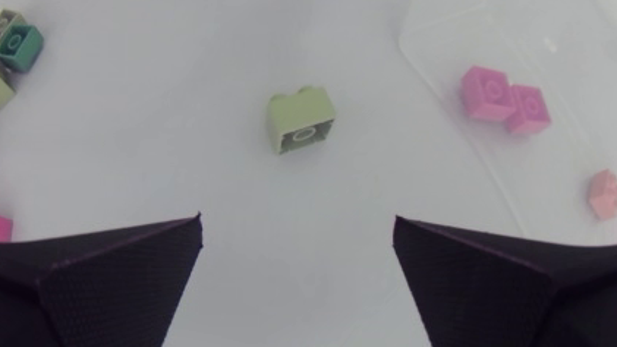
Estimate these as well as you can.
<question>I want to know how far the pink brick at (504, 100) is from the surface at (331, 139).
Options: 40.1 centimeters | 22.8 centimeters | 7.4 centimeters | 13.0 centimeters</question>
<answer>13.0 centimeters</answer>
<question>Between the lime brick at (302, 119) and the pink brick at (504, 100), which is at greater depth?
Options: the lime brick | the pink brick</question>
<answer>the pink brick</answer>
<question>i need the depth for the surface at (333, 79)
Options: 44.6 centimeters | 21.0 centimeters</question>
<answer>21.0 centimeters</answer>
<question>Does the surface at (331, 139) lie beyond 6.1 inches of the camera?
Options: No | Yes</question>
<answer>Yes</answer>
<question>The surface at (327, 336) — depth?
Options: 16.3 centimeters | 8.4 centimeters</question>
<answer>16.3 centimeters</answer>
